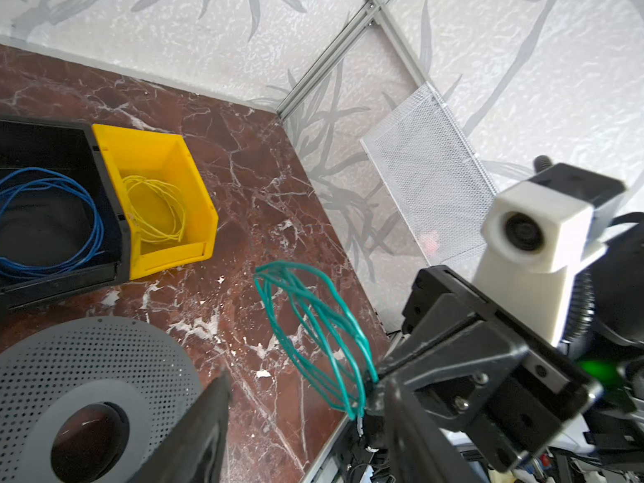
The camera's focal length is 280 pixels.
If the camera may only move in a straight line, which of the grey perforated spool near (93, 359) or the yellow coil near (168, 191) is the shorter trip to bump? the grey perforated spool
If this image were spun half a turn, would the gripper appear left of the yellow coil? yes
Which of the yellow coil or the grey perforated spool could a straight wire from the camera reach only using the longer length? the yellow coil
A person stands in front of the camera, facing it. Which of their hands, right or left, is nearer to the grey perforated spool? right
